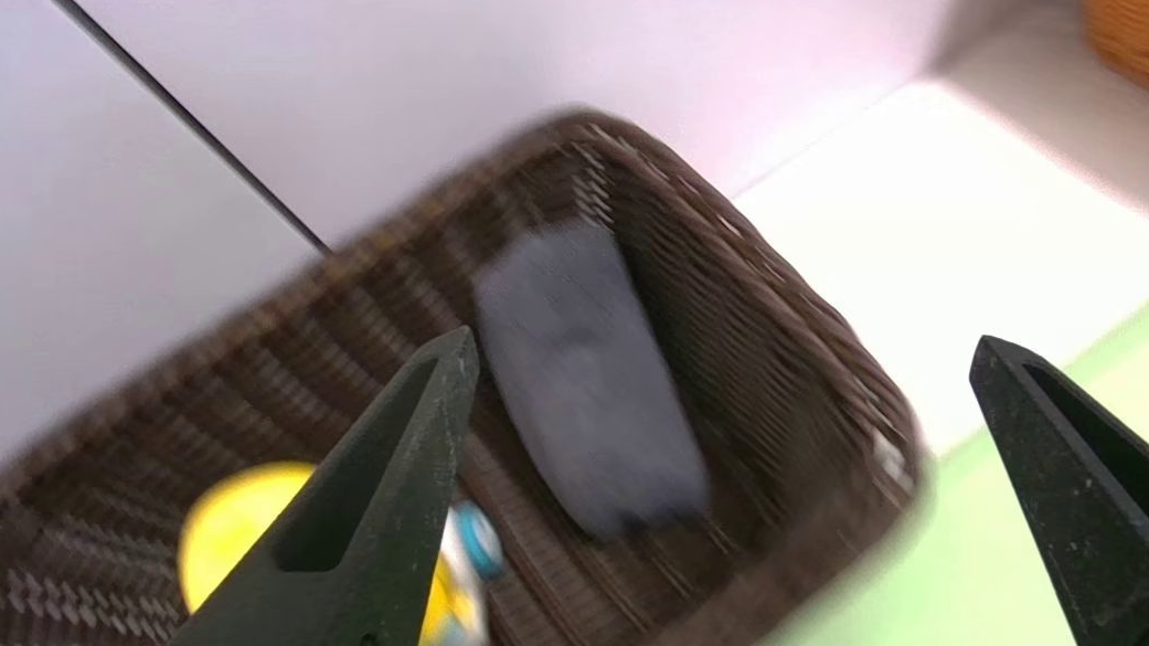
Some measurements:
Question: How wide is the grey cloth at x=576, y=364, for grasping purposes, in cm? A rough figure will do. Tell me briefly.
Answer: Width-wise, the grey cloth at x=576, y=364 comes in at 6 centimeters.

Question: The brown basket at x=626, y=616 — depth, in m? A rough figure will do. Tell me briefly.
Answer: Relative to the camera, the brown basket at x=626, y=616 sits at a depth of 0.28 meters.

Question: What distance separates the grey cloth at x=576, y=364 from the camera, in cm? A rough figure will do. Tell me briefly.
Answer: The grey cloth at x=576, y=364 is at a depth of 25 centimeters.

